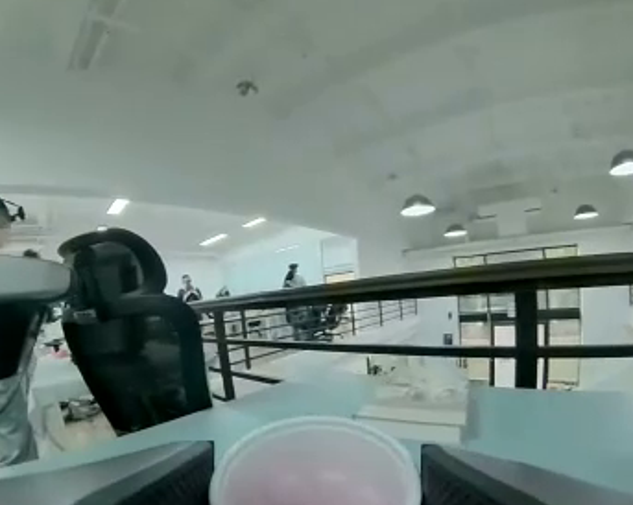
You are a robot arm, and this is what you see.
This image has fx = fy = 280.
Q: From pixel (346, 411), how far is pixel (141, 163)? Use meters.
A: 3.282 meters
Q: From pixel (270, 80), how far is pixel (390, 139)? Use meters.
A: 2.168 meters
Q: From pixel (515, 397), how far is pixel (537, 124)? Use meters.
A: 5.097 meters
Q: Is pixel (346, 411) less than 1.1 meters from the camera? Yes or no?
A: yes
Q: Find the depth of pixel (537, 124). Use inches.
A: 145.1 inches
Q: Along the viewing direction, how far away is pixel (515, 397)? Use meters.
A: 0.417 meters
